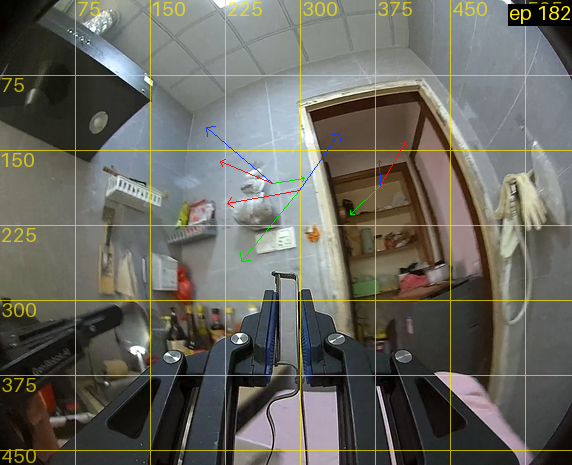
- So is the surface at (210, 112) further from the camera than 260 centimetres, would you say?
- No.
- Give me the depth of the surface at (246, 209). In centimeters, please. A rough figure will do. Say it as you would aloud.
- Eighty-nine centimetres.
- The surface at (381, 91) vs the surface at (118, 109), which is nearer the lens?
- The surface at (118, 109).
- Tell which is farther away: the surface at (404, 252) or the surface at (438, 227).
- The surface at (404, 252).
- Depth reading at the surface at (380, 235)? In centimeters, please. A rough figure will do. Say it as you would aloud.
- Two hundred three centimetres.
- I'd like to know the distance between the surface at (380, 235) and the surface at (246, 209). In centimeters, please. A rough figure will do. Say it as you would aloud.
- One hundred sixty centimetres.
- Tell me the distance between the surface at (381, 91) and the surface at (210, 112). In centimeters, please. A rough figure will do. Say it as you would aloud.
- One hundred nine centimetres.
